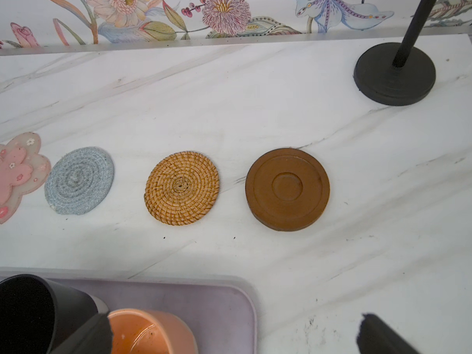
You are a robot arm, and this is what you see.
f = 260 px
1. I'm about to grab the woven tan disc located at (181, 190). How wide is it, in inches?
4.2 in
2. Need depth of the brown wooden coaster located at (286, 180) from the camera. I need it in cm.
35.1 cm
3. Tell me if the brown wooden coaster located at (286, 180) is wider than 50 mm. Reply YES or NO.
YES
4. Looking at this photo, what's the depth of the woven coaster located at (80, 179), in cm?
39.4 cm
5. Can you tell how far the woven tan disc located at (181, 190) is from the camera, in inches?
14.4 in
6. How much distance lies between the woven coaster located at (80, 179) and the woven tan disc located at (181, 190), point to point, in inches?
6.3 in
